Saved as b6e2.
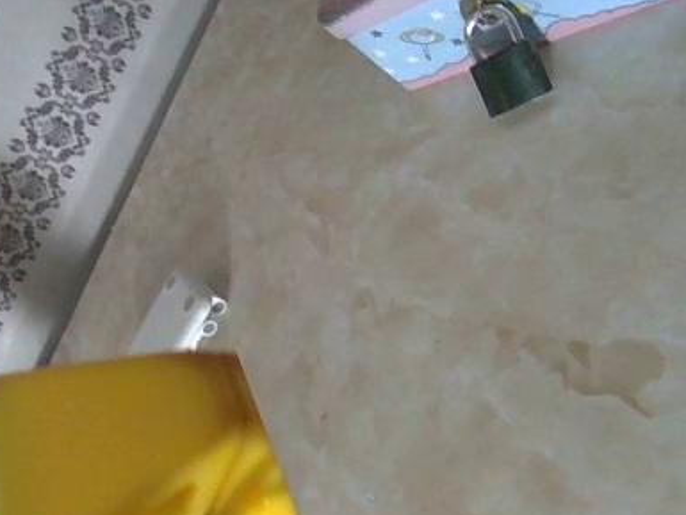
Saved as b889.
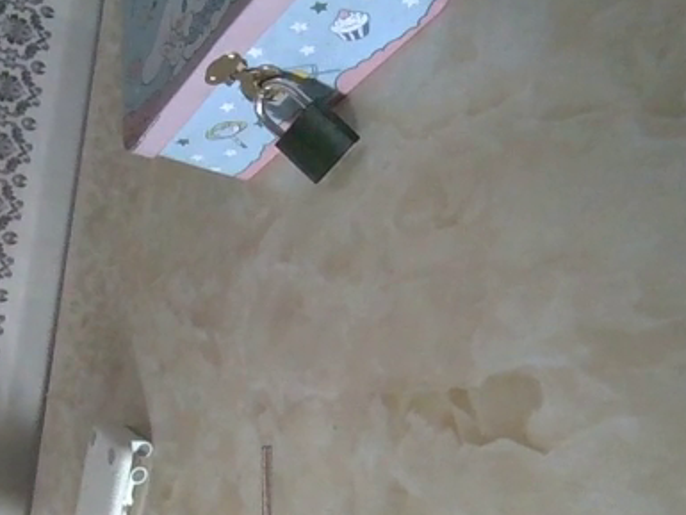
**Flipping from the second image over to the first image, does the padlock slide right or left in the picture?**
right

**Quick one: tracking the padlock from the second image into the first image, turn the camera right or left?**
right

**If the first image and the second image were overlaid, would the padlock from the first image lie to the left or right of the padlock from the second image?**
right

